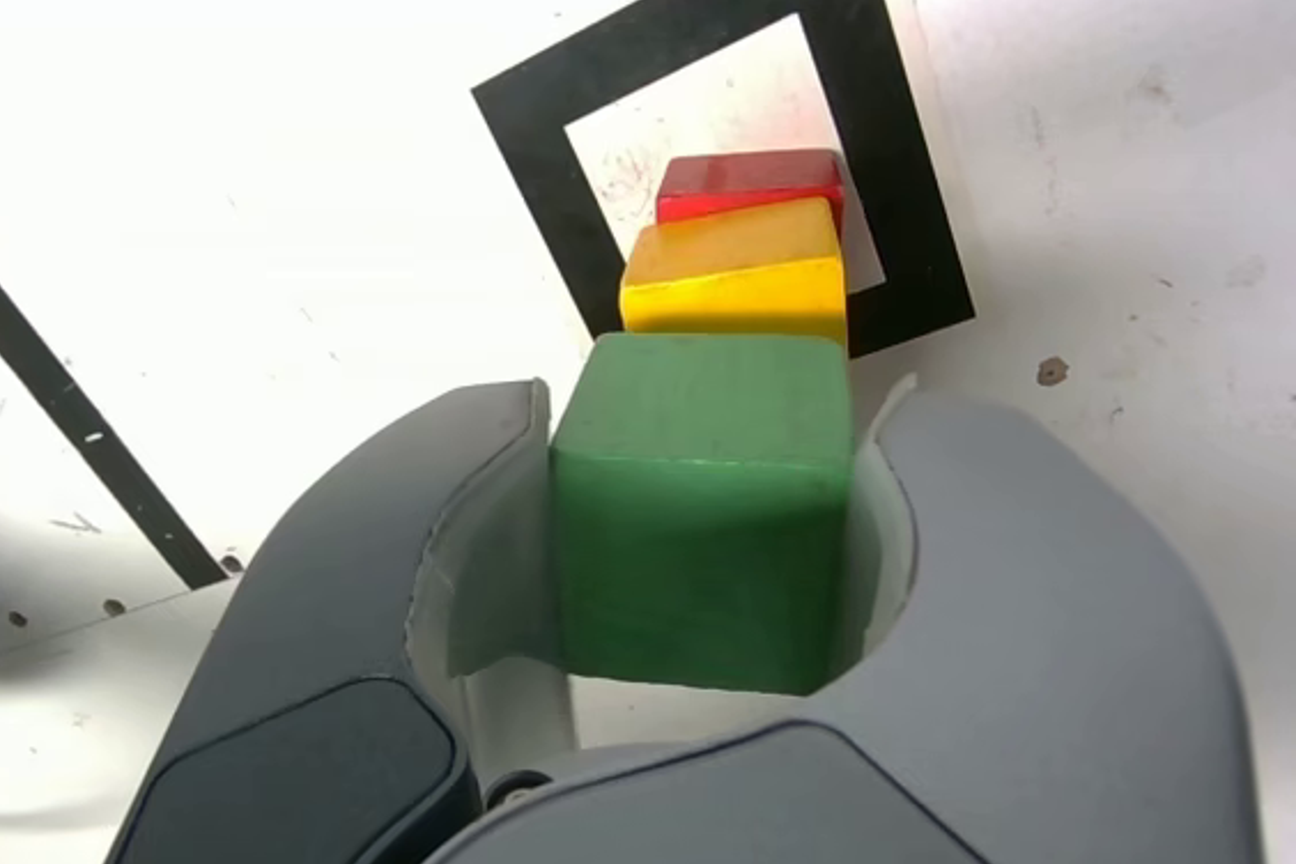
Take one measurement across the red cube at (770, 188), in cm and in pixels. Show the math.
Physical span ≈ 4.2 cm
Edge pixels: (662, 180), (847, 194)
Span in pixels = sqrt((847 - 662)^2 + (194 - 180)^2) = 186 px
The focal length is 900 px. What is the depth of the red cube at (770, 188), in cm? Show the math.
Depth = focal length * physical span / span in pixels = 900 * 4.2 / 186 = 20.3 cm
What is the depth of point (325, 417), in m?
0.290
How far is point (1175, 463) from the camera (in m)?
0.245
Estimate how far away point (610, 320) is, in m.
0.255
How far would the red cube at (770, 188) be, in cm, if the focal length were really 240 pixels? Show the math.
Depth = focal length * physical span / span in pixels = 240 * 4.2 / 186 = 5.4 cm
